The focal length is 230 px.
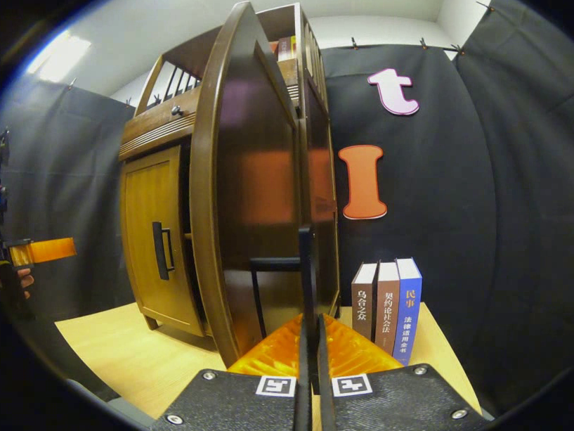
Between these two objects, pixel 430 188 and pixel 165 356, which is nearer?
pixel 165 356

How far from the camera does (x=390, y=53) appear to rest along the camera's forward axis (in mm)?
753

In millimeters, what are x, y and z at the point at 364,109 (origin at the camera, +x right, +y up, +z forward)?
(324, 514, 816)

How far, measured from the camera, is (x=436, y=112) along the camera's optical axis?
0.710m

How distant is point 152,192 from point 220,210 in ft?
1.650

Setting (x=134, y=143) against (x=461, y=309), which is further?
(x=461, y=309)

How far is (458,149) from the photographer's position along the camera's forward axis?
689 millimetres

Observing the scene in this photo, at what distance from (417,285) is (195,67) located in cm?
120.1

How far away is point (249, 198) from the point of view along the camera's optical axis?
148 mm

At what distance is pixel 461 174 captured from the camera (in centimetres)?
69.3

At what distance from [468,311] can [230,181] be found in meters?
1.130

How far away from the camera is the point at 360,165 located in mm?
819

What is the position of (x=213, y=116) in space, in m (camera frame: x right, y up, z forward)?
(-0.037, 0.055, 0.097)

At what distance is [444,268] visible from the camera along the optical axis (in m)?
0.728

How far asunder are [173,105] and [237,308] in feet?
1.911

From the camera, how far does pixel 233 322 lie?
4.10 inches

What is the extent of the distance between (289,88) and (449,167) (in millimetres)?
741

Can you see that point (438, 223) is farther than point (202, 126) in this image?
Yes

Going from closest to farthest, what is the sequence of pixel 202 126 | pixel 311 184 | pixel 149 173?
pixel 202 126, pixel 311 184, pixel 149 173

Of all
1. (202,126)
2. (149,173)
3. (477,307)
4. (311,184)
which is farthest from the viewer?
(477,307)

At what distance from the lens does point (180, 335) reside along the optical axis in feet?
1.955

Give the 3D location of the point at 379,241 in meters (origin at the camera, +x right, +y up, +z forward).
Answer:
(0.358, -0.117, 0.820)

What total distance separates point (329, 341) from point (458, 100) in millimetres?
1142
